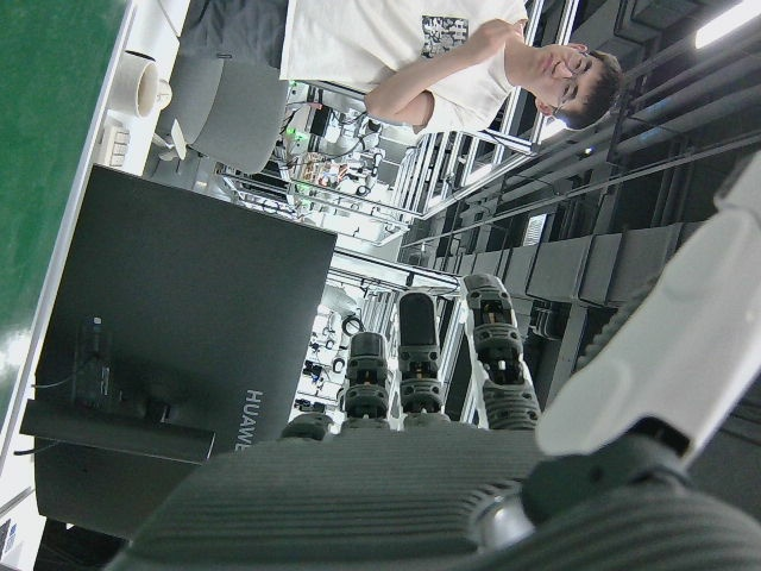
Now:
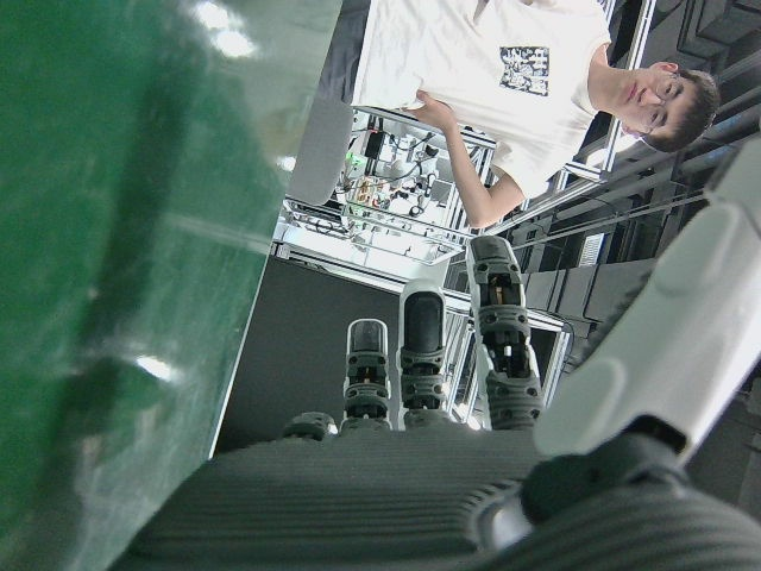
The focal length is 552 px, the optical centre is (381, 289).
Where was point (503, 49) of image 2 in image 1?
[425, 17]
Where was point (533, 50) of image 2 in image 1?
[453, 21]
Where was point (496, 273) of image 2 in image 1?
moved
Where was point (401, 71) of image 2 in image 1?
[326, 38]
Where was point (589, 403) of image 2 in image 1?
moved
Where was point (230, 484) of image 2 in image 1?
on the gripper
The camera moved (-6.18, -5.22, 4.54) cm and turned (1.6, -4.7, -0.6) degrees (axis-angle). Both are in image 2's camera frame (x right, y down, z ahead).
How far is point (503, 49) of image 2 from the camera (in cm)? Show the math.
Same point in image 1: (425, 17)
Lens distortion: small
With the camera's turn undone = (425, 17) rotated by (-1.6, 4.7, 0.6) degrees = (473, 34)
Parallax in x = 473 - 503 = -30 px
Pixels from centre = 473 - 381 = 92 px
Depth = (focal length * move right - pixels from centre * move ahead) / parallax = (552 * (-6.18) - 92 * 4.54) / (-30) = (-3411.36 - 417.68) / (-30) = -3829.04 / (-30) = 127.6 cm
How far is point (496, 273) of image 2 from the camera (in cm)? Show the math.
Same point in image 1: it moved, so can't triangulate
Estimated depth: about 22.1 cm
